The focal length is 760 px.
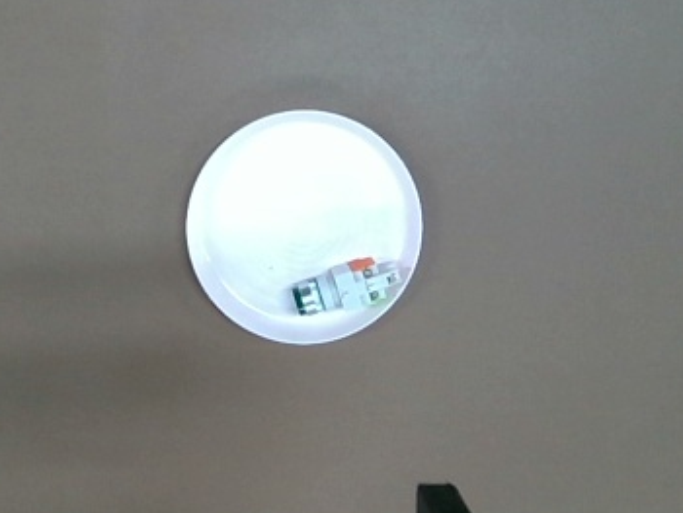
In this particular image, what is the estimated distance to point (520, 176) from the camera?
618 millimetres

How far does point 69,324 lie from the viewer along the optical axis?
0.60 metres

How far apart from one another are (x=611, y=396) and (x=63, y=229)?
0.47m

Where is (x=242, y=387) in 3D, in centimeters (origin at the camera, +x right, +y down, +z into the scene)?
(-8.2, 10.8, 62.4)

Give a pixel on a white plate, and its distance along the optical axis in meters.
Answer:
(280, 194), 0.595 meters

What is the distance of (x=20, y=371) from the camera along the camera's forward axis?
60.4 centimetres

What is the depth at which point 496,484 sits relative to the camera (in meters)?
0.66

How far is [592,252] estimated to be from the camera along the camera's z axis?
63.4 centimetres

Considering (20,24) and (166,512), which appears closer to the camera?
(20,24)

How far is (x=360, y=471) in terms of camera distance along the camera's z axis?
646 millimetres

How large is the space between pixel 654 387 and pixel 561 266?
0.13m

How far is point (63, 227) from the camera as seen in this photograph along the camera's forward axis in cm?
58.8

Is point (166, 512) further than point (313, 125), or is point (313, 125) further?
point (166, 512)

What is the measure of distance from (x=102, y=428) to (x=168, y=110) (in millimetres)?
270

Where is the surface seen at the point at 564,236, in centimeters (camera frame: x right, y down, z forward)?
(17.6, -1.6, 63.0)

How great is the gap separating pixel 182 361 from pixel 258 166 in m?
0.17

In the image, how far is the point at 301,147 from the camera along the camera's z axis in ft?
1.94
